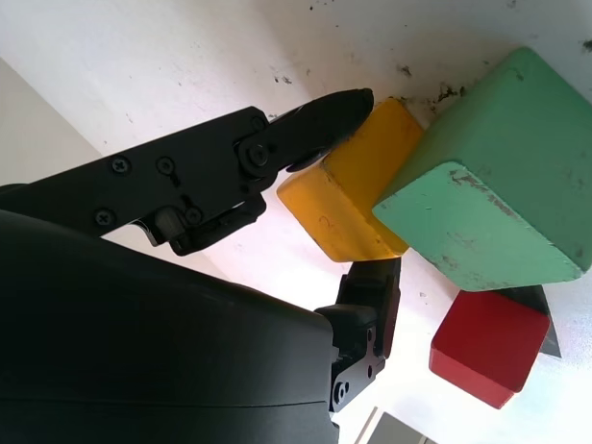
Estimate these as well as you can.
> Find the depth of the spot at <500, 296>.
~8.3 in
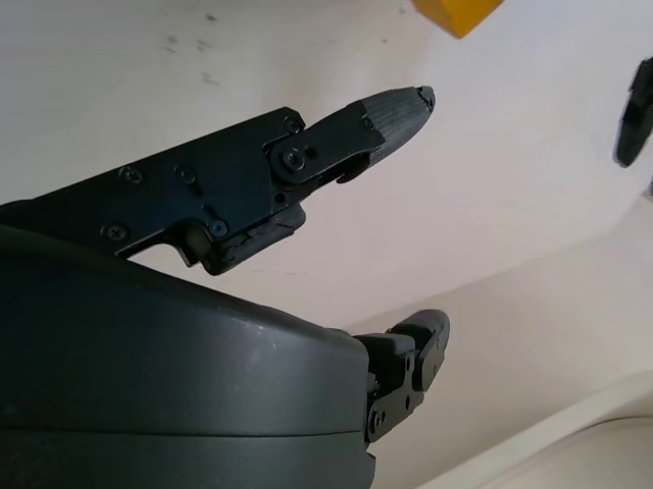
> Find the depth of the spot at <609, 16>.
~16.0 in
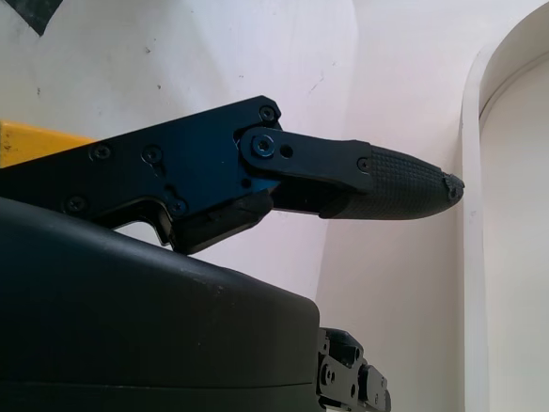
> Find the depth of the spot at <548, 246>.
~27.0 in
